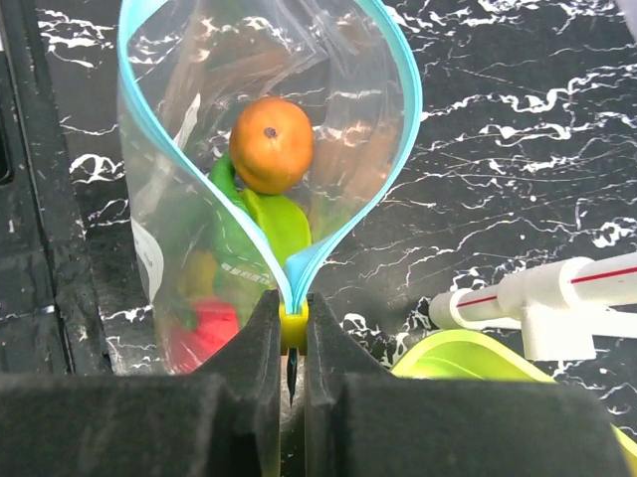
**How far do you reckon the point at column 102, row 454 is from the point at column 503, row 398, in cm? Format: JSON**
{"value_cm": 3.0}

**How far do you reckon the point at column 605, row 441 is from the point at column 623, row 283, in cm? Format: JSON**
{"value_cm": 22.5}

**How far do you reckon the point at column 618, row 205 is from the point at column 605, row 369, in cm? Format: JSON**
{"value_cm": 19.0}

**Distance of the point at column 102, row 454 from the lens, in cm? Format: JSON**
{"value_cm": 3.0}

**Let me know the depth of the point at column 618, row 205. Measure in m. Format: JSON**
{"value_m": 0.507}

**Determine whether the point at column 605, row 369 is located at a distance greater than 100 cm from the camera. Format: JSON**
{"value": false}

